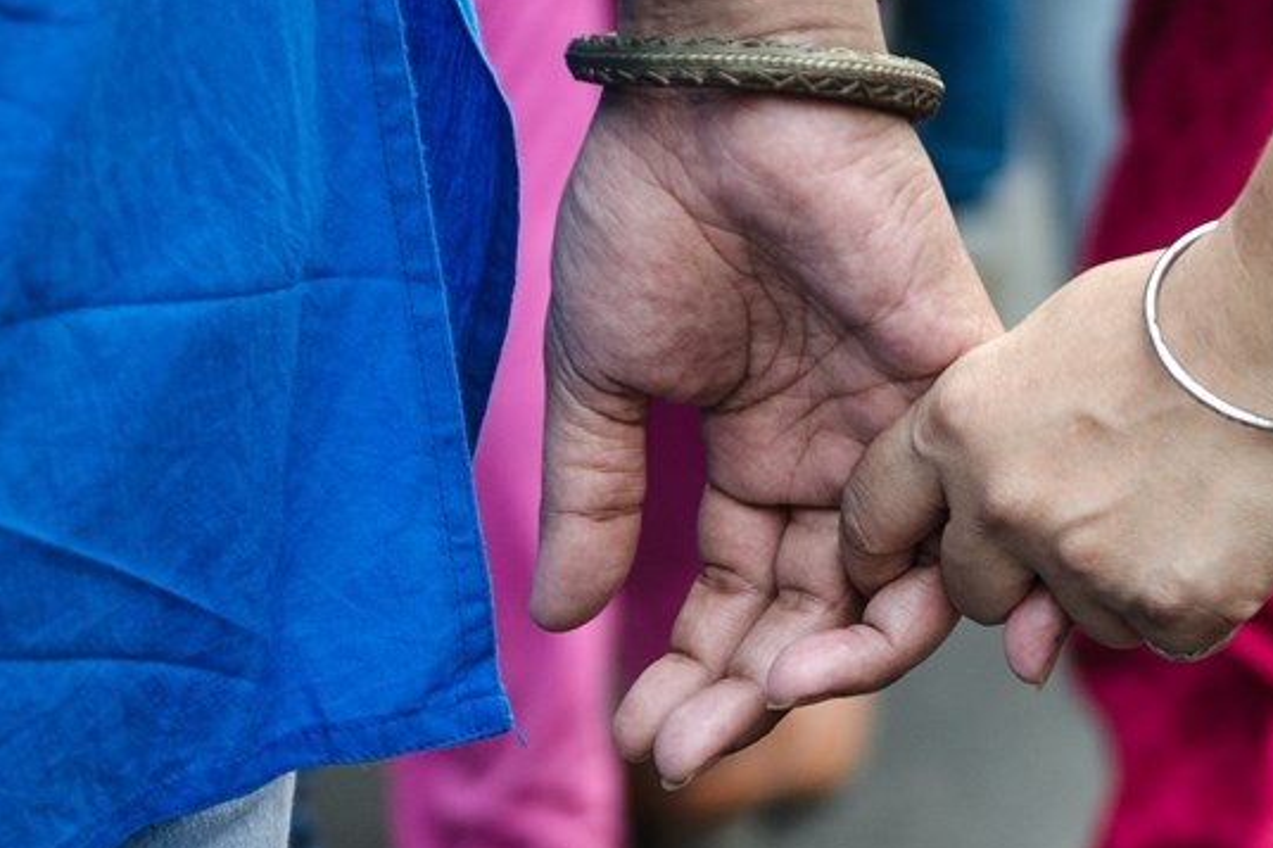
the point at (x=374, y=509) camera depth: 84.5 centimeters.
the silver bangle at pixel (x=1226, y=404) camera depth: 82.8 centimeters.
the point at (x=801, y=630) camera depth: 95.5 centimeters.
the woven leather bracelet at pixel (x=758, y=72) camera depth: 90.9 centimeters.
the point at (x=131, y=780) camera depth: 80.4 centimeters.
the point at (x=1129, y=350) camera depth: 84.1 centimeters.
